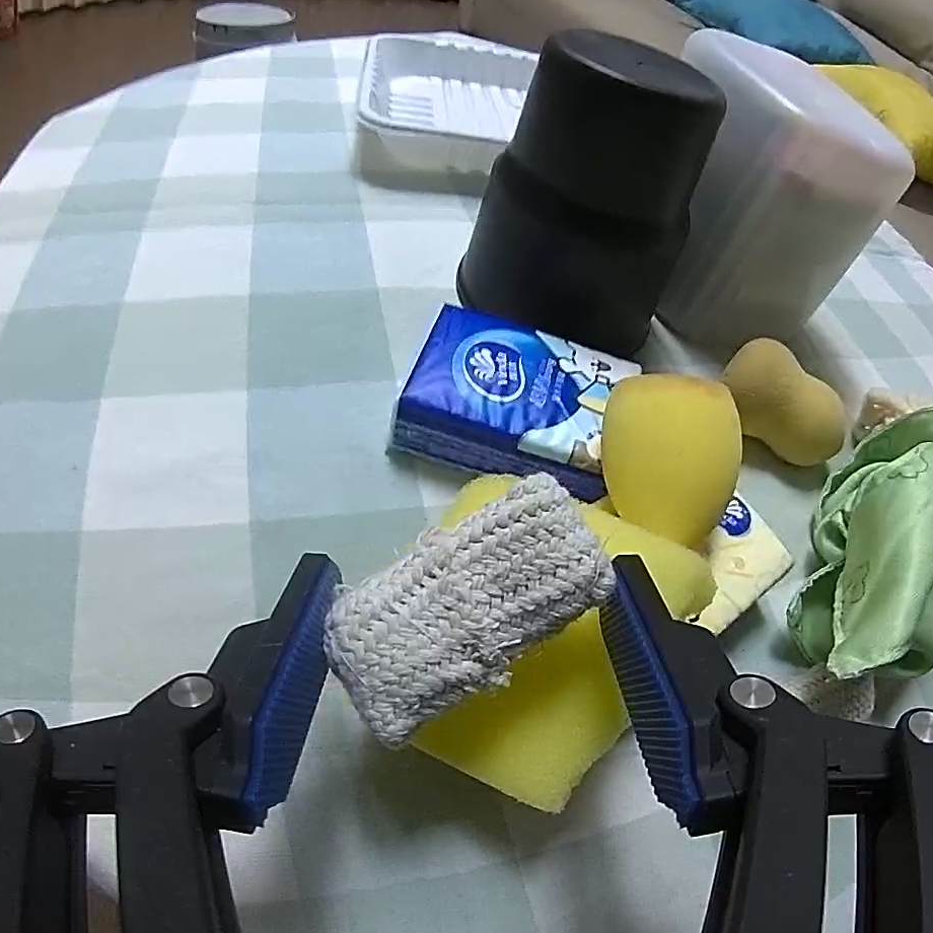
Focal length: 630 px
[request] Trimming the picture strip by strip from its bottom, does the yellow ball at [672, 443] survive longer than the black cylinder at [582, 214]?
[reply] no
[request] For a vector drawn from the yellow sponge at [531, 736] to the yellow ball in image coordinates, does its horizontal component point right or left?
[reply] right
[request] To crop away whatever lies beyond the black cylinder at [582, 214], on the side opposite the grey knit roll, which edge of the image would you trim, right or left?
[reply] right
[request] In the OpenGL convention, where the camera looks down the negative z axis, which object has the more negative z value, the yellow sponge or the black cylinder at [582, 214]?
[reply] the black cylinder
[request] If you pull the green cloth at [891, 525] toward the centre of the photo, on which side of it are you, right or left?
[reply] left
[request] Which way should the yellow ball be pushed to move it toward the middle of the photo, right or left?
[reply] left
